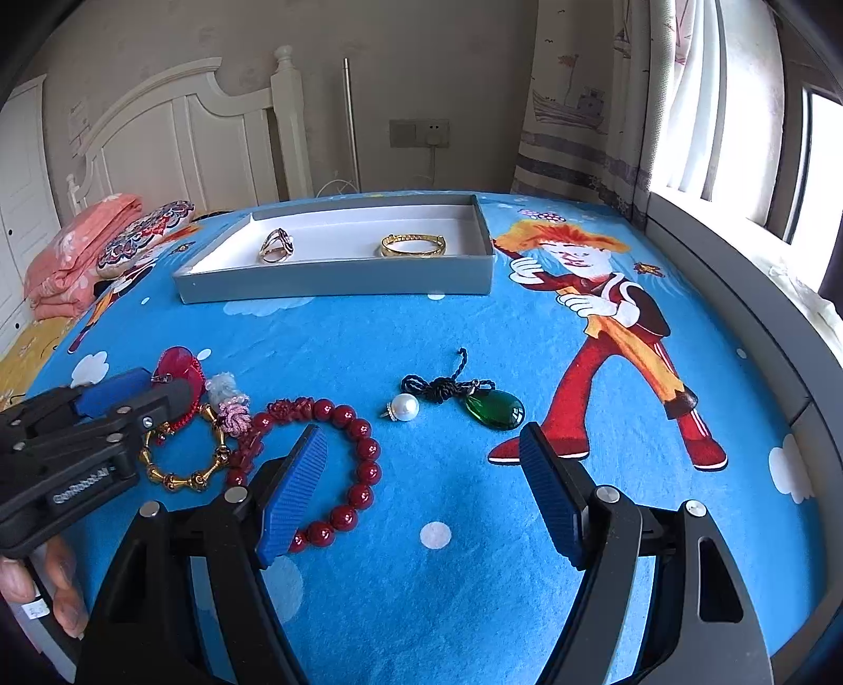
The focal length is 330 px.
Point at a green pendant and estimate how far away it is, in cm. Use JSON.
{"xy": [499, 410], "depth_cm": 15.7}
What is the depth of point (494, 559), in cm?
10.8
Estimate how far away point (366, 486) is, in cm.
12.9
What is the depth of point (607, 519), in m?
0.061
